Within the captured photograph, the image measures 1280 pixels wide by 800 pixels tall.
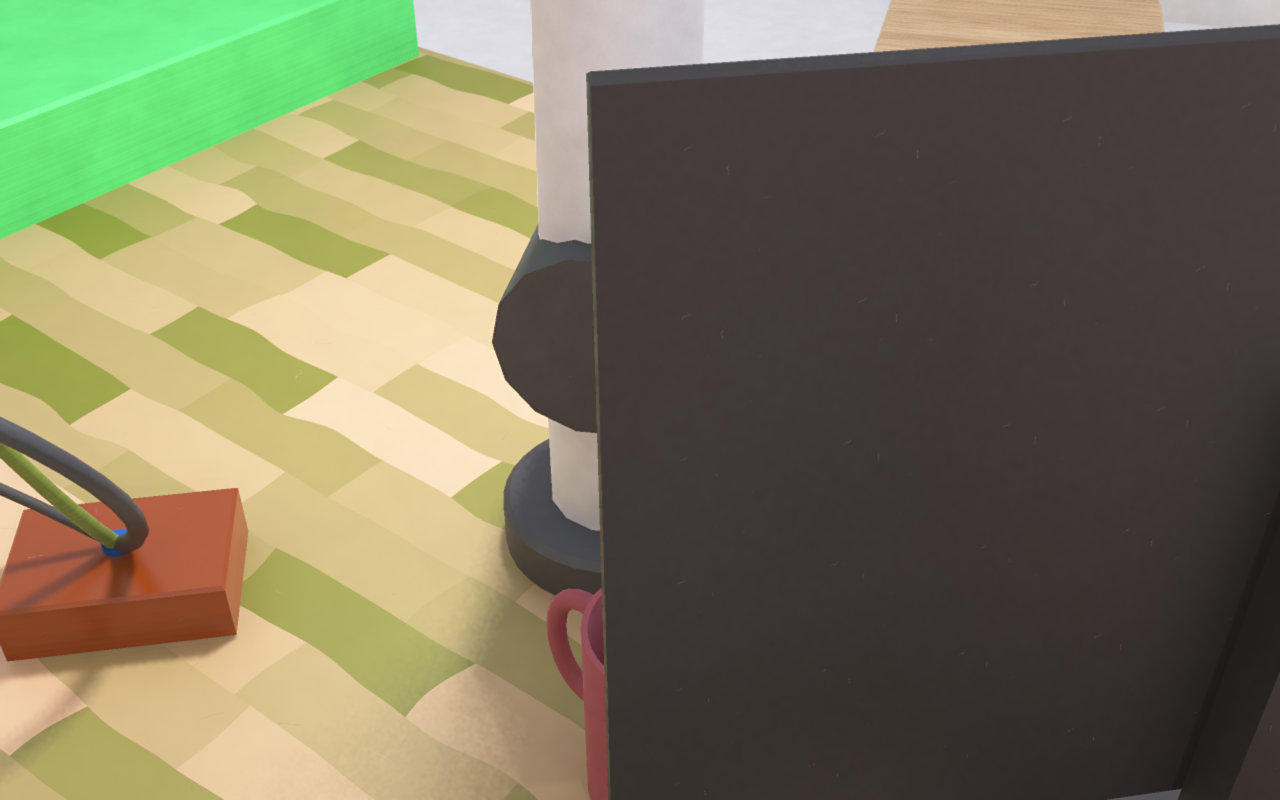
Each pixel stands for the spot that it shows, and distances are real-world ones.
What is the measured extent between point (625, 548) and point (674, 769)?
0.375 ft

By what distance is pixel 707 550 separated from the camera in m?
0.43

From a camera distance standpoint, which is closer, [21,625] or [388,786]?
[388,786]

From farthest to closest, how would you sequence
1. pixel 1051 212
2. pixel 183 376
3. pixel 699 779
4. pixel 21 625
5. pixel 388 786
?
pixel 183 376
pixel 21 625
pixel 388 786
pixel 699 779
pixel 1051 212

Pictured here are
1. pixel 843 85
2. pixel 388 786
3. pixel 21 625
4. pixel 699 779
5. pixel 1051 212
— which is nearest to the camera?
pixel 843 85

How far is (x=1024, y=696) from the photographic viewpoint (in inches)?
19.80

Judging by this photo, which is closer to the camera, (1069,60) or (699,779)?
(1069,60)

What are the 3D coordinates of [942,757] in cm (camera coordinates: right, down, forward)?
(11.7, 13.8, 51.7)

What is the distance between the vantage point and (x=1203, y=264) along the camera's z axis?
0.40 meters

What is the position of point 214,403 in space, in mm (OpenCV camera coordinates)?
(-290, 2, 911)

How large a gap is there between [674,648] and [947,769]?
14.0cm

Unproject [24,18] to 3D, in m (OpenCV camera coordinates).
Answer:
(-0.574, -0.356, 1.247)

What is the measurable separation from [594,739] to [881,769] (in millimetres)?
147

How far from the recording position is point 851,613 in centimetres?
46.1

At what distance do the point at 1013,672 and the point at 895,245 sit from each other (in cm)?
19.8

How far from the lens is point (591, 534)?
750 millimetres

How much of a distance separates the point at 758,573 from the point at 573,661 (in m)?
0.25

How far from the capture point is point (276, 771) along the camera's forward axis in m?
0.66

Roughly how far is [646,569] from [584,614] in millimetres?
174

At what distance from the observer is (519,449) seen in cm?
86.8

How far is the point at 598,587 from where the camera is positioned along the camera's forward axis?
0.74 m

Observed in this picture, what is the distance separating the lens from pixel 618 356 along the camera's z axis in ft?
1.25
